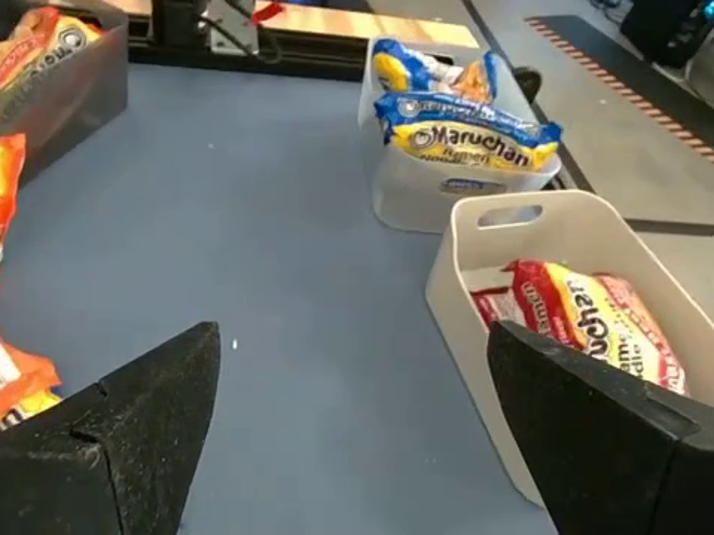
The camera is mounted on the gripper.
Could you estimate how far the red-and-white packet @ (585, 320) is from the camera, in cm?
27.8 centimetres
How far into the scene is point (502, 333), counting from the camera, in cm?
10.5 centimetres
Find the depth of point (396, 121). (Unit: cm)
34.8 centimetres
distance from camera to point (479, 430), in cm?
32.1 centimetres
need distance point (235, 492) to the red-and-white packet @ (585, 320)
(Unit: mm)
215 millimetres
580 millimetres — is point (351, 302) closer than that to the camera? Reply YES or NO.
YES
